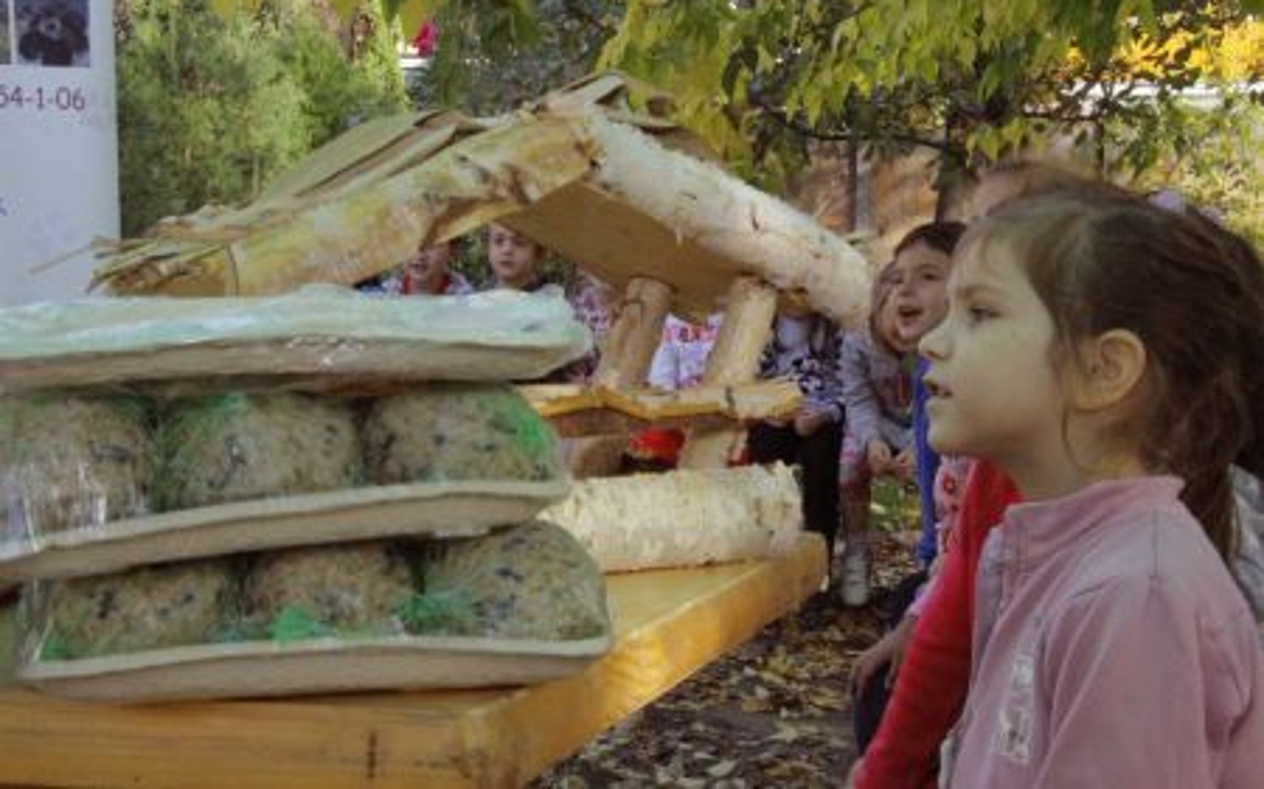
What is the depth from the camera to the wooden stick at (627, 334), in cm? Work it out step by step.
Edges: (651, 279), (615, 390)
Real size parallel to the image plane ≈ 19.0 cm
Size in the image = √((651 - 615)² + (390 - 279)²) = 117 px
Focal length ≈ 1740 px
Depth = focal length · real size / size in the image = 1740 · 19.0 / 117 = 282.6 cm
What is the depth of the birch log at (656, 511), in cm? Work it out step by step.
Edges: (542, 516), (801, 495)
Real size parallel to the image plane ≈ 35.7 cm
Size in the image = √((801 - 542)² + (516 - 495)²) = 260 px
Depth = focal length · real size / size in the image = 1740 · 35.7 / 260 = 238.9 cm
